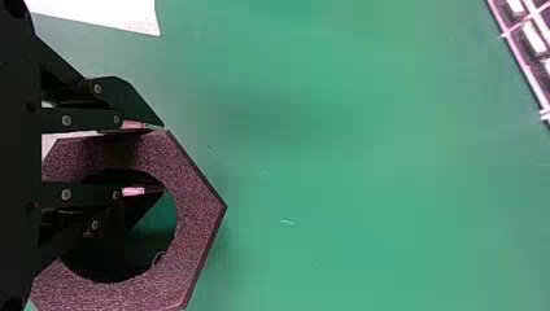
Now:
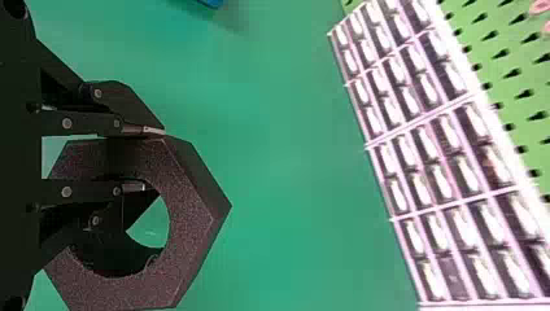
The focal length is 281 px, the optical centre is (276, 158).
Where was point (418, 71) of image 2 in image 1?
out of view
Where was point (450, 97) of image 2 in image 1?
out of view
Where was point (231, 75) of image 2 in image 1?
[360, 32]
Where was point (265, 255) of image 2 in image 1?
[422, 257]
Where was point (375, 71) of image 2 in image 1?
out of view
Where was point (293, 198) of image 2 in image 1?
[451, 183]
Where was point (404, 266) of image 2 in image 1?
out of view
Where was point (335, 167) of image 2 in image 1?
[501, 143]
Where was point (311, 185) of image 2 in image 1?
[472, 167]
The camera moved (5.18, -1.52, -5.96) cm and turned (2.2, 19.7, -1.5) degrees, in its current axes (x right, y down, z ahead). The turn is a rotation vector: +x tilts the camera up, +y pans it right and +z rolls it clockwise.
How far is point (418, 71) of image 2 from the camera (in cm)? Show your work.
Same point in image 1: out of view, so can't triangulate
Estimated depth ≈ 55.1 cm
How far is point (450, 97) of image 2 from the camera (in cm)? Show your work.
Same point in image 1: out of view, so can't triangulate
Estimated depth ≈ 50.3 cm
